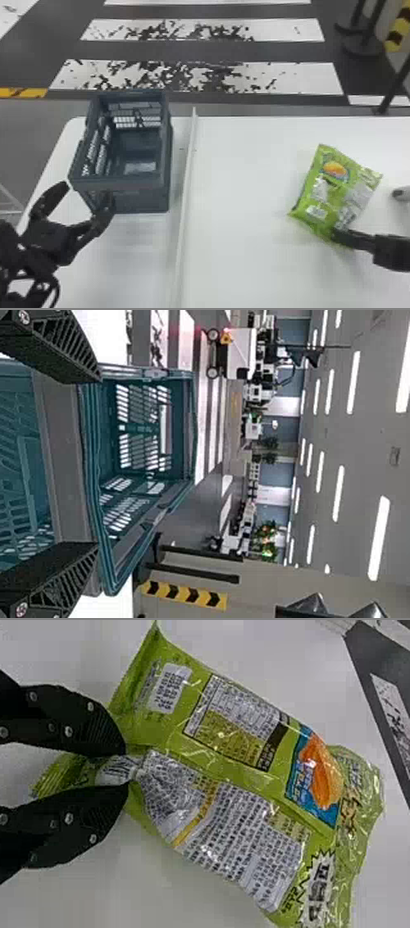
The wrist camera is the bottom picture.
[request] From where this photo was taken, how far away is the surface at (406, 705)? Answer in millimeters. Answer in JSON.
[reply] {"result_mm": 2504}
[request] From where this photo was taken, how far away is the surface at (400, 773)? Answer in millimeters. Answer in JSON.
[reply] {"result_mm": 1947}
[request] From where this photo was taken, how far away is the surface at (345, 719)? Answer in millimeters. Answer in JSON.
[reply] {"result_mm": 395}
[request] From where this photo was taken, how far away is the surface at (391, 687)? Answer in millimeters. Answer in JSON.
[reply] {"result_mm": 2506}
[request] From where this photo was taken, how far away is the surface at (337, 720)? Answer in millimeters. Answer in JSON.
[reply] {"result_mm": 383}
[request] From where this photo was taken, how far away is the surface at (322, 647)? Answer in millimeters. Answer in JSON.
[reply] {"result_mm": 456}
